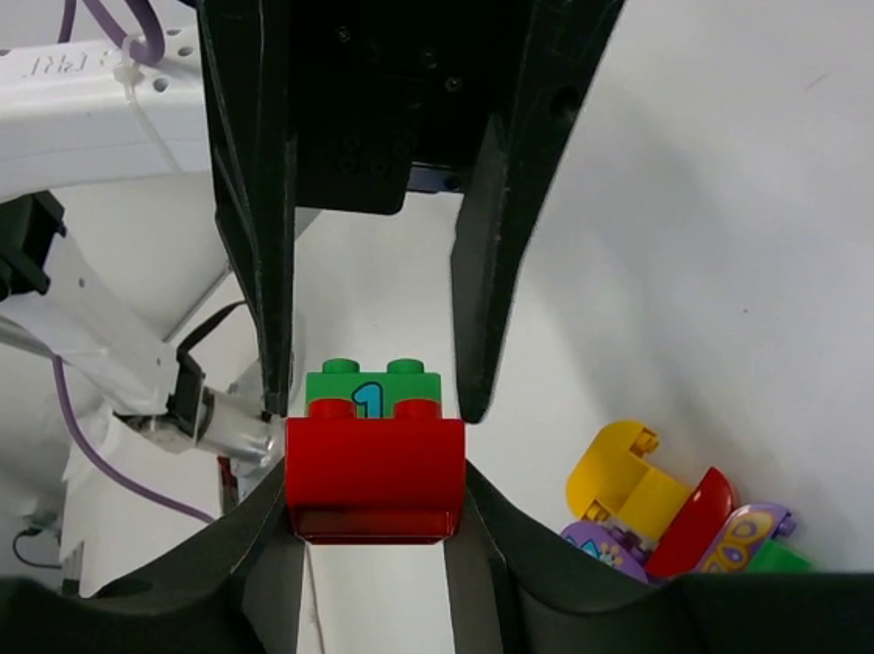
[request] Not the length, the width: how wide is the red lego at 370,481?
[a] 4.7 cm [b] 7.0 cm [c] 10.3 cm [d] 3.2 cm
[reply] d
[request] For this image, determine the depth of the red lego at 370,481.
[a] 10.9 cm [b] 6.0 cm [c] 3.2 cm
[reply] a
